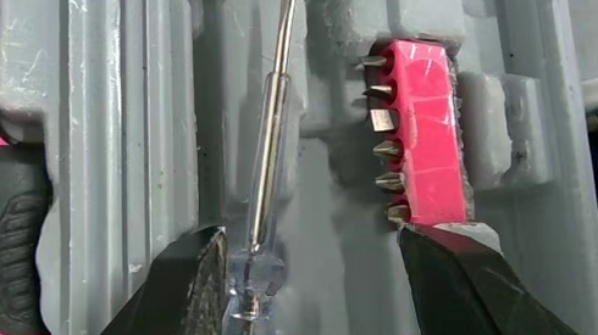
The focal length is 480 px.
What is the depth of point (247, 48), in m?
0.110
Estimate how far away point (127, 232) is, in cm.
9.2
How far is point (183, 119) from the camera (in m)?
0.102
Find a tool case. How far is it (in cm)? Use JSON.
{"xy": [134, 16], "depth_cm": 10.0}
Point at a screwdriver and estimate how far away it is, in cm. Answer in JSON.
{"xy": [256, 266], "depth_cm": 11.3}
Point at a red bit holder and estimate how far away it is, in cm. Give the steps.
Location: (416, 72)
Edges: (411, 42), (434, 224)
Size in the image = sqrt((434 - 411)^2 + (224 - 42)^2) = 183 px
Physical size ≈ 4.5 cm
Distance from the camera = focal length * physical size / size in the image = 480 * 4.5 / 183 = 11.8 cm
